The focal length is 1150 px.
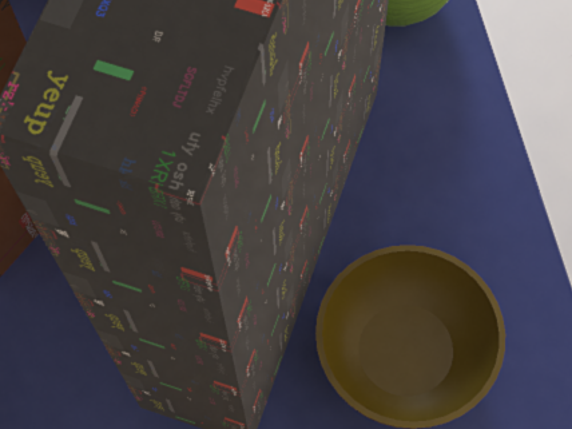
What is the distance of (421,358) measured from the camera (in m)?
0.565

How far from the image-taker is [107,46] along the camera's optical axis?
0.293m

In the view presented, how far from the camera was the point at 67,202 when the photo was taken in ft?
1.022

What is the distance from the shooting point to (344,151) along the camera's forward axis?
1.818 ft

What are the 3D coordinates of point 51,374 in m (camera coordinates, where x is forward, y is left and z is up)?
(0.568, 0.115, -0.079)

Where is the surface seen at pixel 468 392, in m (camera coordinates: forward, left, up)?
(0.544, -0.086, -0.084)

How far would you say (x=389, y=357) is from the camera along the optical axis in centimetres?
56.5

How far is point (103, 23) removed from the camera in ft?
0.969

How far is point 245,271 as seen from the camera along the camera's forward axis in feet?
1.233

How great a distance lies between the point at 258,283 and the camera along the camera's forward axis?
413 mm

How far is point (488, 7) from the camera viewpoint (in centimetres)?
144.4
